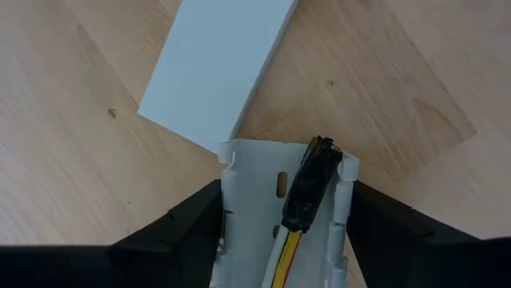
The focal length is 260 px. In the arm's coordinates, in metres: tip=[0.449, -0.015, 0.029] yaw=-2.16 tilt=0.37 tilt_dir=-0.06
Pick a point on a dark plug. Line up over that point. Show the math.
Dark plug: at (314, 184)
Going straight down, the gripper lands at: (281, 191)
Error right in the image ≈ 0.013 m
Error up in the image ≈ 0.006 m
Image right, in the arm's axes = (cos(yaw), sin(yaw)) = (cos(-2.16), sin(-2.16)) = (-0.556, -0.831)
Image up, in the arm's axes = (-sin(yaw), cos(yaw)) = (0.831, -0.556)
Move = error right * image right + error up * image up = 0.013 * (-0.556, -0.831) + 0.006 * (0.831, -0.556) = (-0.002, -0.014) m
New position = tip + move = (0.449, -0.015) + (-0.002, -0.014) = (0.447, -0.029) m
Length of the move = sqrt((-0.002)^2 + (-0.014)^2) = 0.014 m
Lined up before moving (within 0.02 m)? 0.014 < 0.02, so yes
